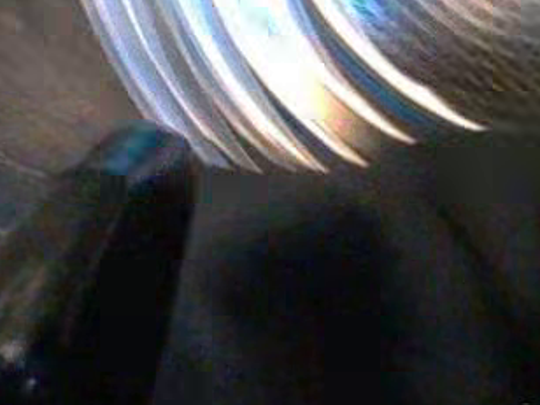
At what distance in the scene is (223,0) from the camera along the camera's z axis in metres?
0.46

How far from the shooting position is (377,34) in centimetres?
45.6

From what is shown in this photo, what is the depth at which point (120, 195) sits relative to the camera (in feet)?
0.23

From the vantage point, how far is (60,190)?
0.233ft

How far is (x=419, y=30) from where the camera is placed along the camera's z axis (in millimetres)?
445

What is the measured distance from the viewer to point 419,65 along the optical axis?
1.465 feet

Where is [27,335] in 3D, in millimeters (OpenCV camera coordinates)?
(-19, 11, 58)

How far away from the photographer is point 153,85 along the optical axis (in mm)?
462

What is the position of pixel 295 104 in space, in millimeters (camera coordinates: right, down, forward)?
(17, -66, 469)

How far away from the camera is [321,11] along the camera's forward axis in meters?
0.46

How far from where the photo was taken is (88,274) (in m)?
0.07

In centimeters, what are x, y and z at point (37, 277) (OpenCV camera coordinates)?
(-1.9, 0.6, 6.1)
